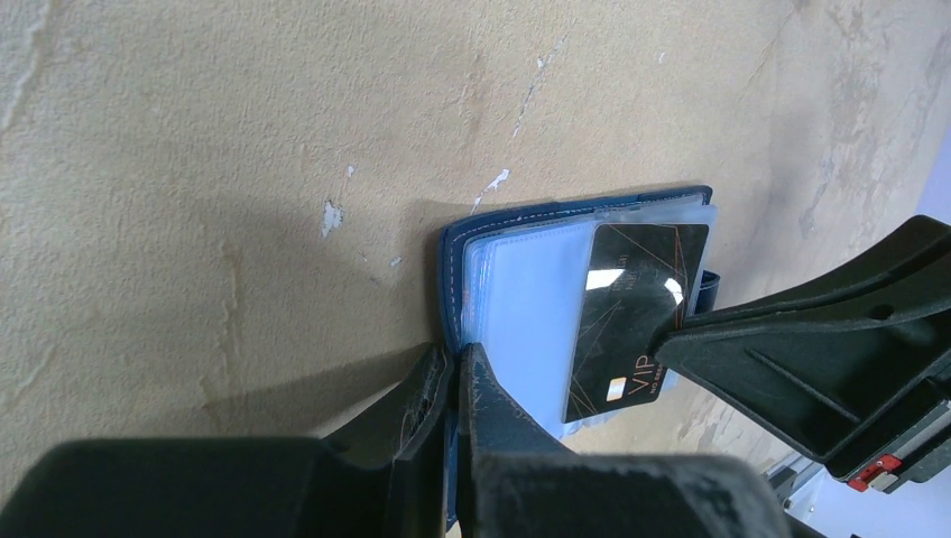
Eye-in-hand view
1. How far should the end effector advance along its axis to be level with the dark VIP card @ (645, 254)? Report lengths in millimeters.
About 49 millimeters.
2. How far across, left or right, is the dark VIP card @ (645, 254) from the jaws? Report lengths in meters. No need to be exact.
0.07 meters right.
